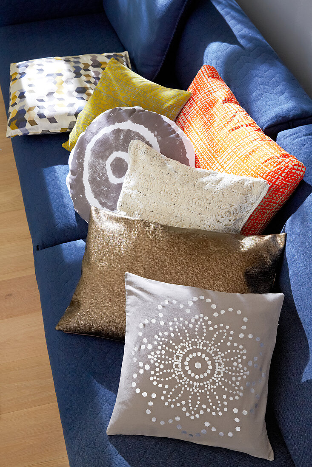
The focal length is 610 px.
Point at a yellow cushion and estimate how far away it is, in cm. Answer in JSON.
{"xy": [126, 96], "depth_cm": 217.6}
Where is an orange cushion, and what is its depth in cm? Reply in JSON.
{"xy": [236, 144], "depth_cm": 184.1}
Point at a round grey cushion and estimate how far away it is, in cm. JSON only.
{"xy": [113, 153], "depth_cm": 200.2}
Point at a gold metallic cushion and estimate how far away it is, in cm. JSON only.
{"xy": [163, 266], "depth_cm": 170.8}
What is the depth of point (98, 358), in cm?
178.6
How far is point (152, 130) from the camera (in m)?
2.00
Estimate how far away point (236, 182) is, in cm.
174.0
